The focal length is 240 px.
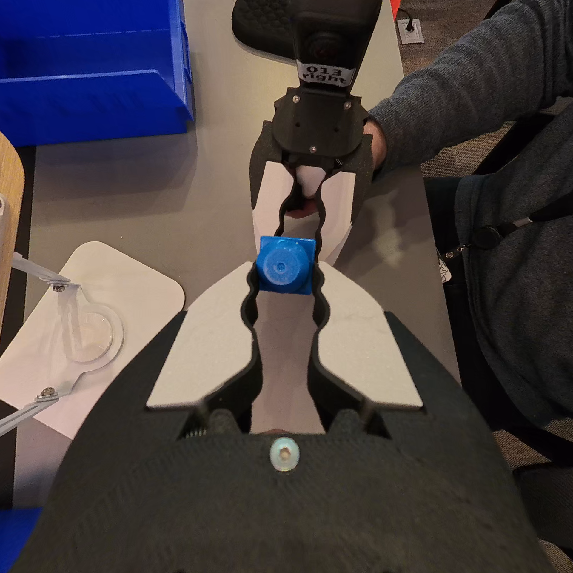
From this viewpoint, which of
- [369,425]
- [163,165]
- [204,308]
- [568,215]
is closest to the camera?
[369,425]

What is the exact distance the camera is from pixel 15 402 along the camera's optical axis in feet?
0.979

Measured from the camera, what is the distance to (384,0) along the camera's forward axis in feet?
1.347

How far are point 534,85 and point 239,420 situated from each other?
52.4 cm

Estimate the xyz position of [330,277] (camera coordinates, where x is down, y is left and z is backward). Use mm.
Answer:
(-4, -21, -112)

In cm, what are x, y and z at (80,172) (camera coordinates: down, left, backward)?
(-16.6, 29.9, -34.9)

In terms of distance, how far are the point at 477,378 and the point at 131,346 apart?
1.633 feet

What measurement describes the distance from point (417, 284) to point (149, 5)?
1.868 ft

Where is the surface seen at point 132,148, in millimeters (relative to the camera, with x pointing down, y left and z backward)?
(-205, 229, -357)

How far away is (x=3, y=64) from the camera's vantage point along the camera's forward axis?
0.363 metres

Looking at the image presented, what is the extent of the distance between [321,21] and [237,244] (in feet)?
0.826

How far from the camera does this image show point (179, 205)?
0.347m

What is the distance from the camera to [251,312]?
0.102m

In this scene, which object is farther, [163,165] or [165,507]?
[163,165]

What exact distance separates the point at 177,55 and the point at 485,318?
0.560 metres

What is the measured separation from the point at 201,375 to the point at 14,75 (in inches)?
23.58

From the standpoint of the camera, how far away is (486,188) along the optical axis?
380 millimetres

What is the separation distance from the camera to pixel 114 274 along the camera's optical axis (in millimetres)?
326

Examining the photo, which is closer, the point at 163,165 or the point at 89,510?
the point at 89,510

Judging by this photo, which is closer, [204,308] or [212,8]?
[204,308]

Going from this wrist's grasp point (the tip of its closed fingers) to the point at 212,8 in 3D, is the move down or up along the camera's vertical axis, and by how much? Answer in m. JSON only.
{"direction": "up", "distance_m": 0.448}

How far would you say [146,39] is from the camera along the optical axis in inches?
15.05

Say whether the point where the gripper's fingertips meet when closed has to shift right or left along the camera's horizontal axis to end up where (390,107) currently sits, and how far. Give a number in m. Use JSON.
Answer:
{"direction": "right", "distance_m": 0.113}

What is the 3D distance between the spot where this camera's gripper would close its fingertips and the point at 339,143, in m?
0.118

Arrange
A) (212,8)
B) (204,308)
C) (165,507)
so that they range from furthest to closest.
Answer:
(212,8)
(204,308)
(165,507)

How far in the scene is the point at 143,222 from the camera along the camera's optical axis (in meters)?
0.342

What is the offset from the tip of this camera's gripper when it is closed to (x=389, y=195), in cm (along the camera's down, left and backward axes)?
(-12.6, -15.5, -21.9)
